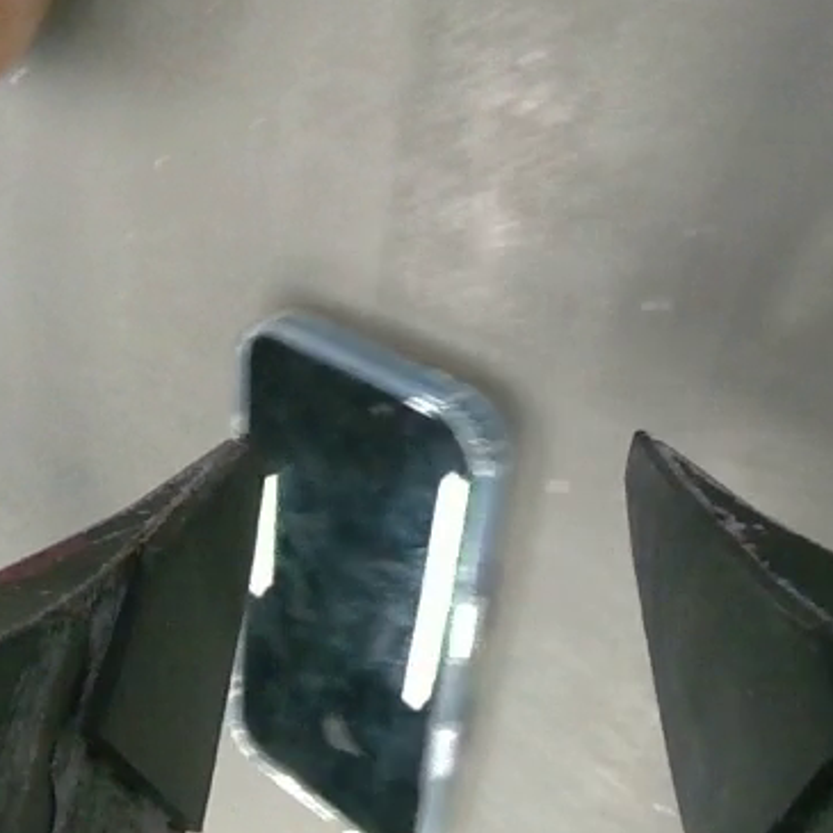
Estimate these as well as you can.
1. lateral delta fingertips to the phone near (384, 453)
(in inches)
Left by 0.6 inches.
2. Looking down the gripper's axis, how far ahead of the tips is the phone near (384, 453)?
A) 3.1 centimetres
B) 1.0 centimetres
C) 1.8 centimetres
A
